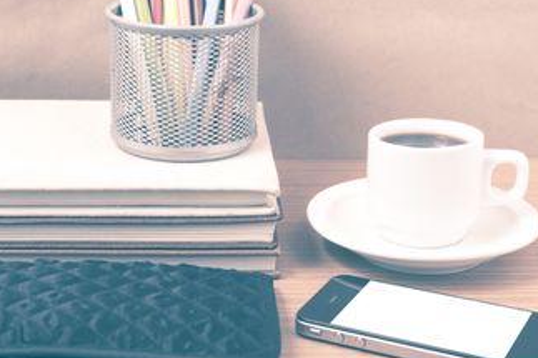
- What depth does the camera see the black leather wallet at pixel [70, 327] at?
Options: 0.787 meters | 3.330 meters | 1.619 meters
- 0.787 meters
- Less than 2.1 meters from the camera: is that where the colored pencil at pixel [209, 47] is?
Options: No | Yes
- Yes
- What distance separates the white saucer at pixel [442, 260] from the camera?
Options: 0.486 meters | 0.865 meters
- 0.865 meters
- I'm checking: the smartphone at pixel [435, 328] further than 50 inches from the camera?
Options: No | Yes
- No
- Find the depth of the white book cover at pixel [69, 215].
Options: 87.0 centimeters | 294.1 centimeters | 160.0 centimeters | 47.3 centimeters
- 87.0 centimeters
